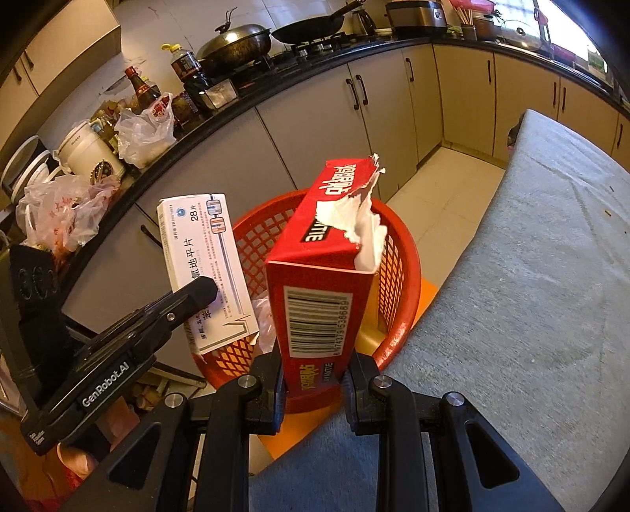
- estimated depth of the spot at 448,166: 1.193 m
- farther of the spot at 145,234 and the spot at 453,239: the spot at 453,239
- the spot at 332,121 camera depth: 0.699 m
- the spot at 114,173 depth estimate: 0.512 m
- farthest of the spot at 163,332 and the spot at 208,219: the spot at 208,219
- Euclidean the spot at 114,173–the spot at 332,121: 0.735 m
- range the spot at 208,219 to the spot at 163,332: 0.084 m
